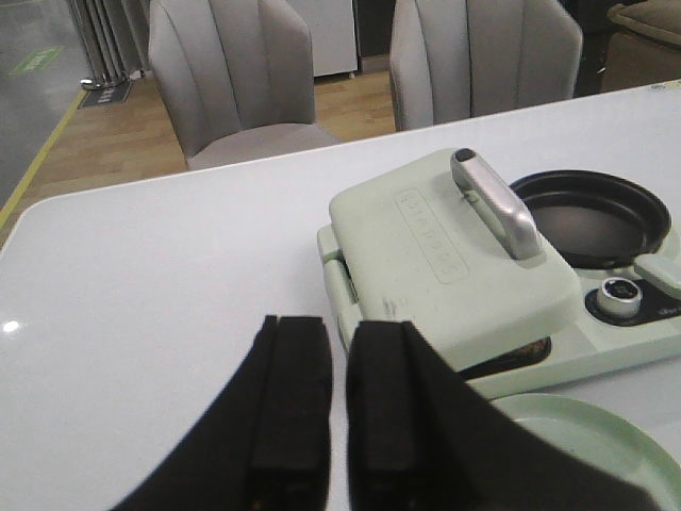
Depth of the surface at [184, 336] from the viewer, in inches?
It's roughly 22.4 in from the lens.
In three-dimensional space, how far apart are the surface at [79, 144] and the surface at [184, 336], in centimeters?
About 284.6 cm apart.
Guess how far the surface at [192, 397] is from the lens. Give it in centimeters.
I'd estimate 50.0 cm.
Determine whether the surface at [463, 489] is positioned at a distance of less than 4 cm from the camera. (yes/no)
No.
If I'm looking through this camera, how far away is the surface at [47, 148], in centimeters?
It's roughly 301.3 cm from the lens.
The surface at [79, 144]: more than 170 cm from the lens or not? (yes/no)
Yes.
